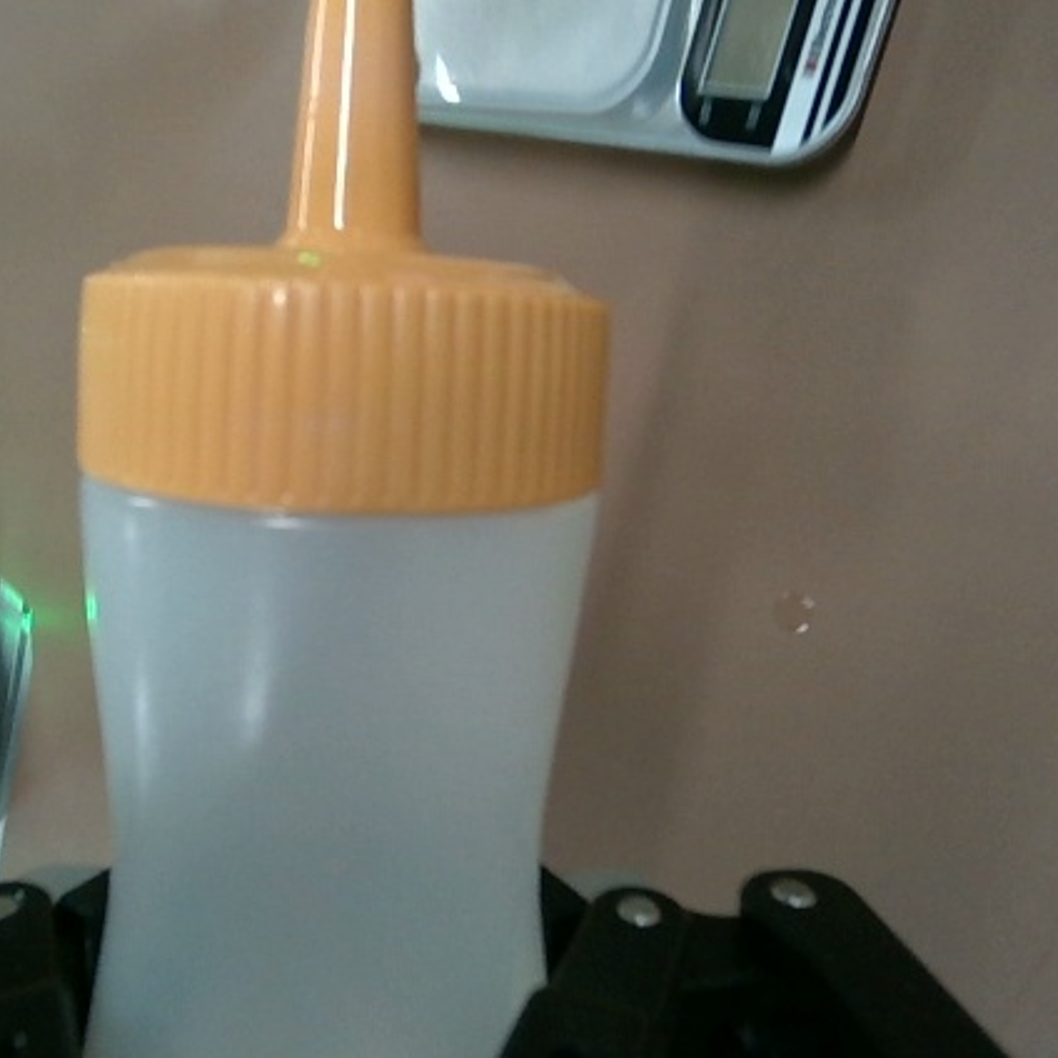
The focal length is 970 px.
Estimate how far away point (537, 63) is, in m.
0.30
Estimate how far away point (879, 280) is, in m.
0.27
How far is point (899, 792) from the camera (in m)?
0.26
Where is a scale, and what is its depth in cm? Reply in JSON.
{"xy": [789, 8], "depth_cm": 26.2}
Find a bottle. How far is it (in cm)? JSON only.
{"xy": [338, 709], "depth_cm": 7.8}
